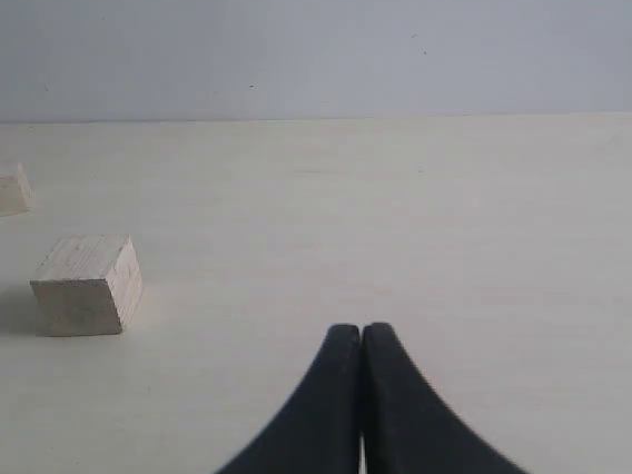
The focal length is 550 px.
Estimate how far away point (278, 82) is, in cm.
67.4
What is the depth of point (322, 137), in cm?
64.6
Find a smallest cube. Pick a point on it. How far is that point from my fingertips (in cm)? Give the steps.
Where the fingertips would meet: pixel (361, 365), depth ≈ 12.0 cm
Smallest cube: pixel (87, 284), depth ≈ 35.5 cm
Forward = object depth - fingertip depth = 35.5 - 12.0 = 23.5 cm
Right of the fingertips ≈ -17.3 cm
Down from the fingertips ≈ 1.3 cm
Straight-line distance = √(forward² + right² + down²) = √(23.5² + (-17.3)² + 1.3²) = 29.2 cm
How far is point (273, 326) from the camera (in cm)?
38.4
